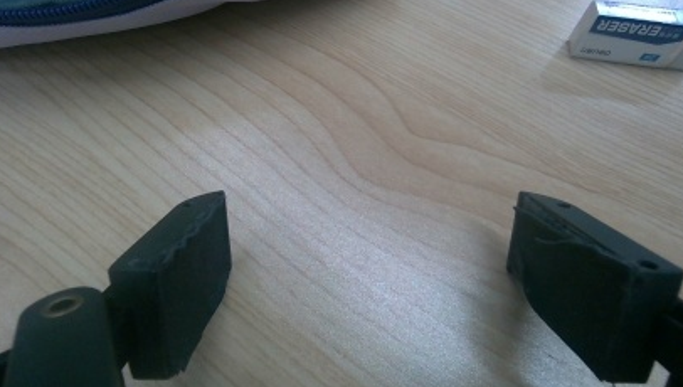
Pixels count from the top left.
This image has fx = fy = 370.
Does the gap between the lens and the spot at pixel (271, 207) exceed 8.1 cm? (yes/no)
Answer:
yes
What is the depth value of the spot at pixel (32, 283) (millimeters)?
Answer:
99 mm
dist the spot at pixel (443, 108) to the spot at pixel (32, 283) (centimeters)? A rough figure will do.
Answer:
14 cm
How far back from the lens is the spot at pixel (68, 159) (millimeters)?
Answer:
119 mm
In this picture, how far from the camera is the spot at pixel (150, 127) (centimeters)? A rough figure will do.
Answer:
13 cm
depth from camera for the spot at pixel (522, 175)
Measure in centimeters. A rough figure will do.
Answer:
12 cm
